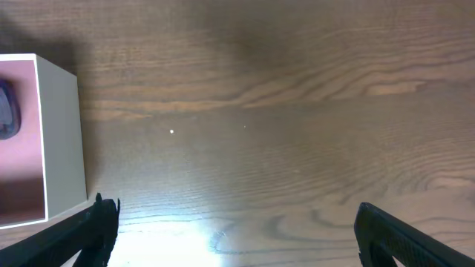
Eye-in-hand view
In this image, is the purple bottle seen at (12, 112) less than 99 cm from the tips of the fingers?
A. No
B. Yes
B. Yes
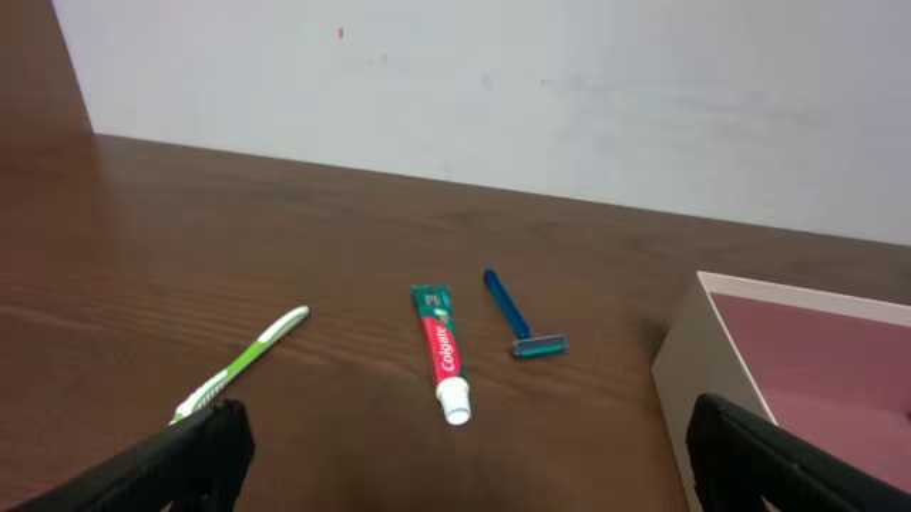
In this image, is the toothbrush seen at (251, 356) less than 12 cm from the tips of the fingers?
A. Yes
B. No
B. No
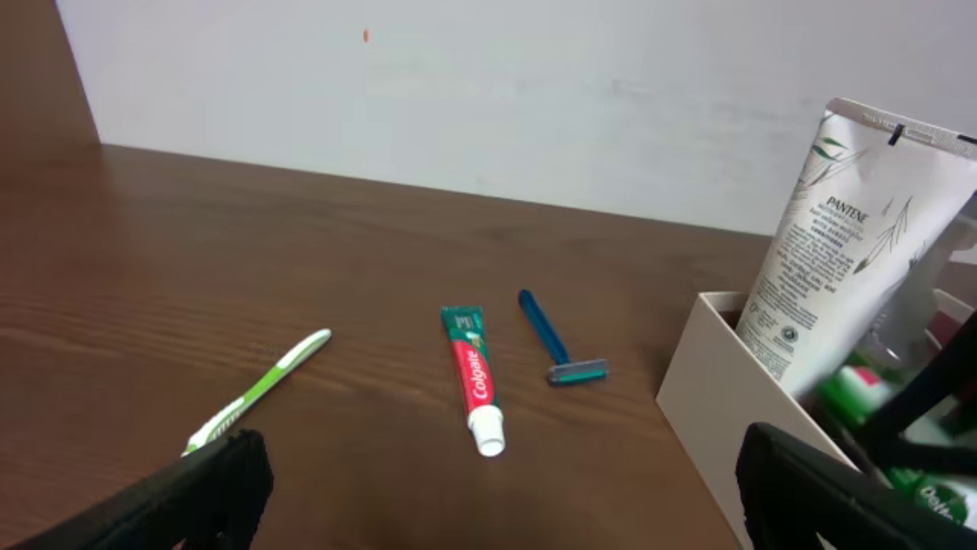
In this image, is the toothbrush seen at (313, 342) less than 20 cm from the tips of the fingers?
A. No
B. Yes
A. No
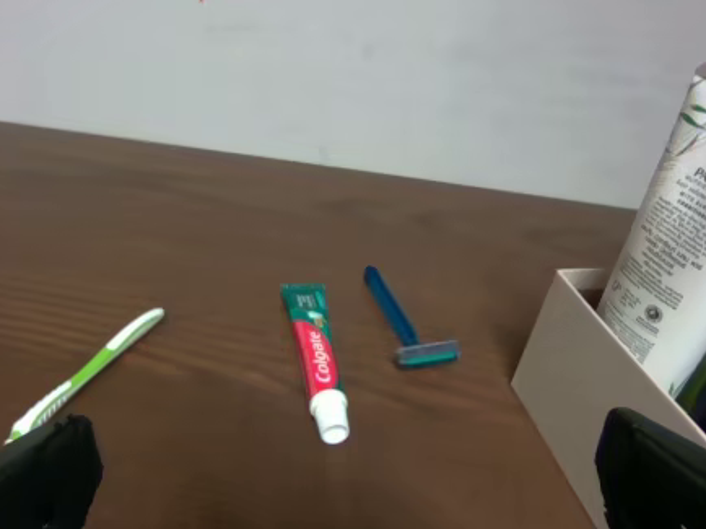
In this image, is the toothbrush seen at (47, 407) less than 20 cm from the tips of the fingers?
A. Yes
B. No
B. No
